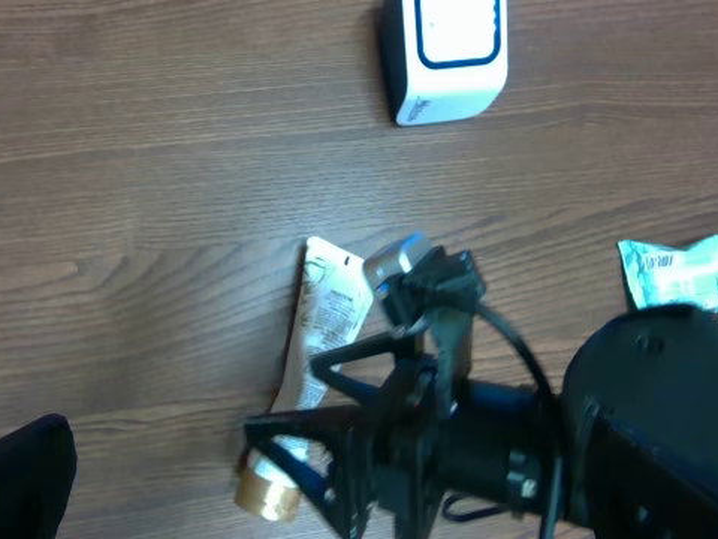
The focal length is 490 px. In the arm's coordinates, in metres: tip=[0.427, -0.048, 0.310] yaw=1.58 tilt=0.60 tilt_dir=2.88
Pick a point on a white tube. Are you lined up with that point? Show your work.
White tube: at (334, 306)
Where the gripper would land, going straight down: (252, 354)
Gap right in the image ≈ 0.063 m
Gap up in the image ≈ 0.040 m
Image right, in the arm's axes = (cos(yaw), sin(yaw)) = (cos(1.58), sin(1.58)) = (-0.009, 1.000)
Image up, in the arm's axes = (-sin(yaw), cos(yaw)) = (-1.000, -0.009)
Move = gap right × image right + gap up × image up = 0.063 × (-0.009, 1.000) + 0.040 × (-1.000, -0.009) = (-0.041, 0.063) m
New position = tip + move = (0.427, -0.048) + (-0.041, 0.063) = (0.386, 0.015) m
Length of the move = √((-0.041)² + 0.063²) = 0.075 m
Lined up (within 0.02 m)? 0.075 ≥ 0.02, so no
